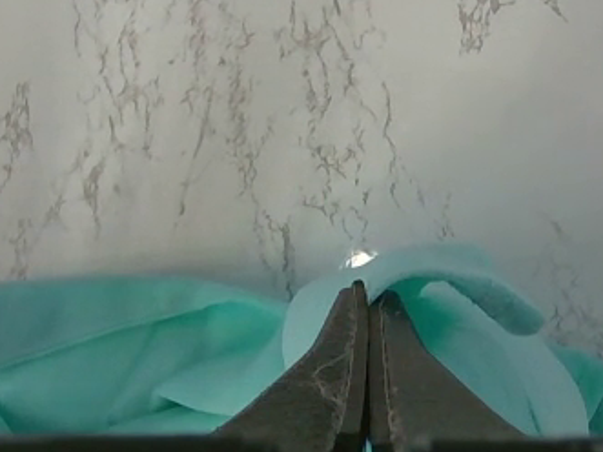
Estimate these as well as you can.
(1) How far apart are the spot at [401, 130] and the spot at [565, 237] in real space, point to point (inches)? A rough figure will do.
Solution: 4 inches.
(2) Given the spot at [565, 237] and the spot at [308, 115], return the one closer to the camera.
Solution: The spot at [565, 237].
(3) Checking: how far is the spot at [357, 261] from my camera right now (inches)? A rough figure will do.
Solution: 16 inches.
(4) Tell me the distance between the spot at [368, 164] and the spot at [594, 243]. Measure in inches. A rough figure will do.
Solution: 5 inches.
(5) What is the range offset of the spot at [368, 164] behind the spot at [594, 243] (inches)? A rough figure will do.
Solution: 2 inches.
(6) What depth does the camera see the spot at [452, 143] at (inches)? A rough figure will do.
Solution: 15 inches.
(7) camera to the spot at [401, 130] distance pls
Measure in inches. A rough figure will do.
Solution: 15 inches.
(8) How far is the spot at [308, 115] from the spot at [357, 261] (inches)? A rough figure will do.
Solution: 4 inches.
